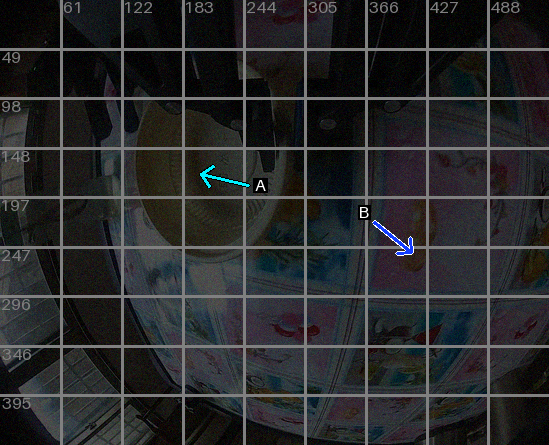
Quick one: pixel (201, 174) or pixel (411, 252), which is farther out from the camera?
pixel (201, 174)
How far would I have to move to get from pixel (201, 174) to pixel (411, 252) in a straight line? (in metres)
approx. 0.182 metres
